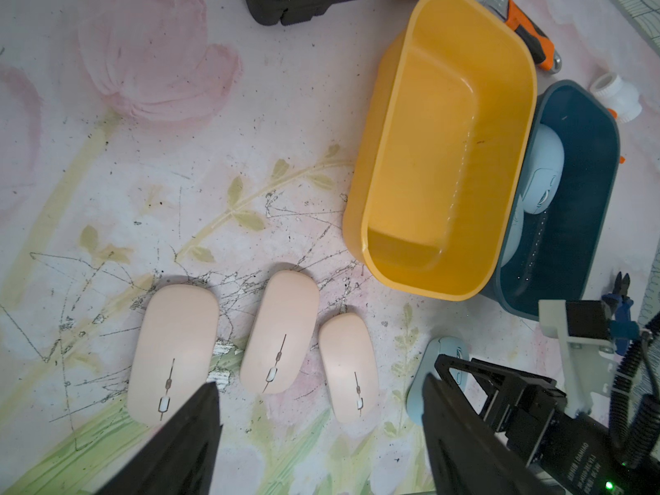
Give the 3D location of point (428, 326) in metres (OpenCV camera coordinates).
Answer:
(0.122, 0.092, 0.350)

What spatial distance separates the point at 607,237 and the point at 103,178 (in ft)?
2.278

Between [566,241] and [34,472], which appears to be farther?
[566,241]

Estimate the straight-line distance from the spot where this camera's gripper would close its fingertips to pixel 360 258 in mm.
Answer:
168

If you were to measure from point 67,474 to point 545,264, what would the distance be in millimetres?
555

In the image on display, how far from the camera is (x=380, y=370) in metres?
0.330

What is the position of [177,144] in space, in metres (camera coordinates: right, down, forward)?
(-0.125, -0.079, 0.221)

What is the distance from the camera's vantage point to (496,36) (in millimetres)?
262

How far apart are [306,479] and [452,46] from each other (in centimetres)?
45.4

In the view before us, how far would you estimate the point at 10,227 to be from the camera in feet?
0.618

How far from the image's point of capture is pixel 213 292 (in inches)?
9.71

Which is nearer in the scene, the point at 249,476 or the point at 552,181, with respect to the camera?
the point at 249,476

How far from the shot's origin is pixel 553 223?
39.3cm

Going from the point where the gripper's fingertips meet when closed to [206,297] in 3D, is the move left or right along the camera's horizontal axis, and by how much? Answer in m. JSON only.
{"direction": "left", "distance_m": 0.102}

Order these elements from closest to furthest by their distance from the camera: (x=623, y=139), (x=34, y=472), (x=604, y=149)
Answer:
(x=34, y=472) → (x=604, y=149) → (x=623, y=139)

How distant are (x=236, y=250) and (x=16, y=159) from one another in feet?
0.523

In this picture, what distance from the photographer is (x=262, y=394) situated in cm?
27.6

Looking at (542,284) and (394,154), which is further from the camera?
(542,284)

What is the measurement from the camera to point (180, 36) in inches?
8.39

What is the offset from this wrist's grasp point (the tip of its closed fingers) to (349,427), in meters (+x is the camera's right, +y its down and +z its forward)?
(0.024, 0.144, 0.226)

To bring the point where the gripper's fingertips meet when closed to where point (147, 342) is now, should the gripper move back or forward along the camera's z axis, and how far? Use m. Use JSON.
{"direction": "forward", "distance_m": 0.115}

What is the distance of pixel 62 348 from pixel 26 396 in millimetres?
39

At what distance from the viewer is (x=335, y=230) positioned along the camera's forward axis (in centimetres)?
28.6

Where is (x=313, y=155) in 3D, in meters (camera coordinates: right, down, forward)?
(-0.017, -0.084, 0.267)

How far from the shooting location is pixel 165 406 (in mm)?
221

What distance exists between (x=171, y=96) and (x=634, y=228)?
0.735 metres

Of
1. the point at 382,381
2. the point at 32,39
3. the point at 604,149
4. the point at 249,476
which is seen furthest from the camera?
the point at 604,149
